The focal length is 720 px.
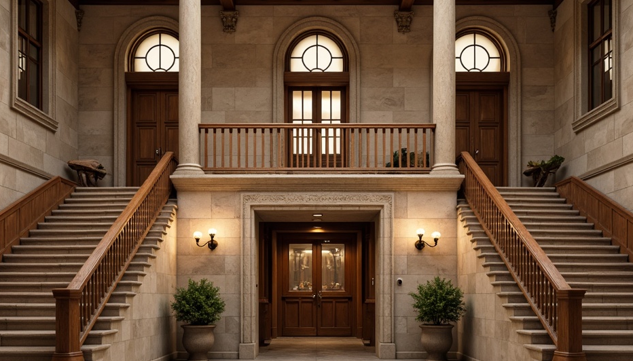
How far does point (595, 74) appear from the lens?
15.2 m

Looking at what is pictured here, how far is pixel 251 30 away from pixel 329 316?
7751mm

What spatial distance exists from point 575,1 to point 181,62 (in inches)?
342

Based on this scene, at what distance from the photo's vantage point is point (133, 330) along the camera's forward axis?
34.4ft

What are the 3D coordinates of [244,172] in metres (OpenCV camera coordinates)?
(-1.39, -0.15, 13.84)

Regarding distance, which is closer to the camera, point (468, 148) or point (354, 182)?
point (354, 182)

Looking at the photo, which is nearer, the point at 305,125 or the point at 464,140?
the point at 305,125

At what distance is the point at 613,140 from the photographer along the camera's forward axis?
13.6 metres

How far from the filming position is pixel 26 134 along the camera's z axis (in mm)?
14077

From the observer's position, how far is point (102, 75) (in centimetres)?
1716

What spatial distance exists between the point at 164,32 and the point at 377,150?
5976 millimetres

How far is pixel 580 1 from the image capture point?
613 inches

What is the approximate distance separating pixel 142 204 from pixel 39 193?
2894mm

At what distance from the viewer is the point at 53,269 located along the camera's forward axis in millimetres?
11747

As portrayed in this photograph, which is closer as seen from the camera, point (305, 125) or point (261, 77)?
point (305, 125)

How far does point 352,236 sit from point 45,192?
8.40 meters

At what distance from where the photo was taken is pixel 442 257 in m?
13.4

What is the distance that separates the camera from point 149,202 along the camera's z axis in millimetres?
12230

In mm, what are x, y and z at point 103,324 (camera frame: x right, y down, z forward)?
(-2843, 1927, 9598)

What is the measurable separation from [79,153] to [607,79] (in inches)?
465

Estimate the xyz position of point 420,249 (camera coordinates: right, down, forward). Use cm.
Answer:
(192, 128, 1337)
